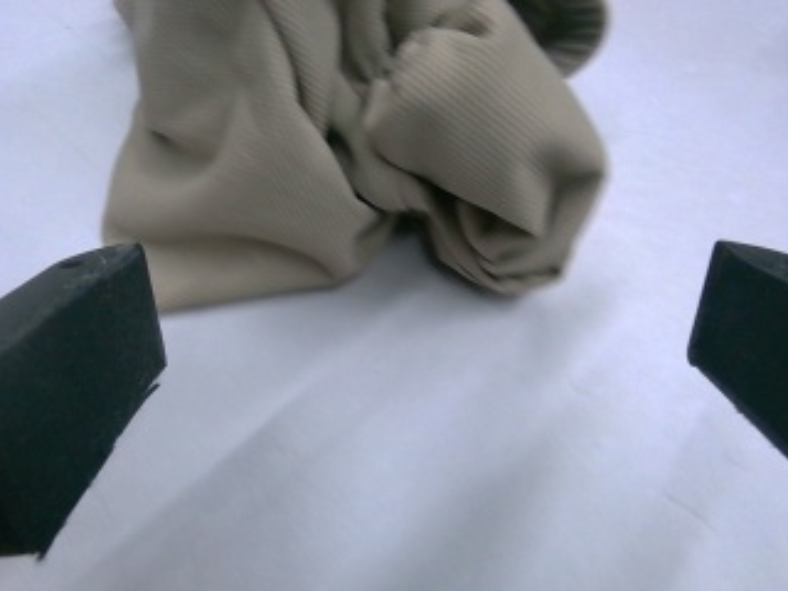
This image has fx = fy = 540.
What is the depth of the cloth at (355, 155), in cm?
13.2
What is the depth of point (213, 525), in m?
0.11
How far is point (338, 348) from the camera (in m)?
0.13
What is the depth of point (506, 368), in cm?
13.5
